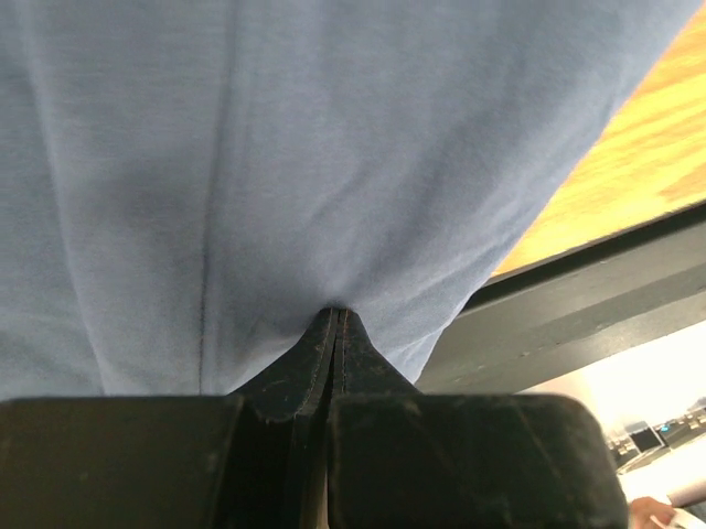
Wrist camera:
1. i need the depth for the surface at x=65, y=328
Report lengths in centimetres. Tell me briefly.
About 12.3 centimeters from the camera.
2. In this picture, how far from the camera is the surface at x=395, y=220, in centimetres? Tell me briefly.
I'd say 12.3 centimeters.
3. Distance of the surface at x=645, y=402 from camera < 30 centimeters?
No.
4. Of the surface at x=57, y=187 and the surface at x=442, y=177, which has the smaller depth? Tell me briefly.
The surface at x=57, y=187, by the look of it.
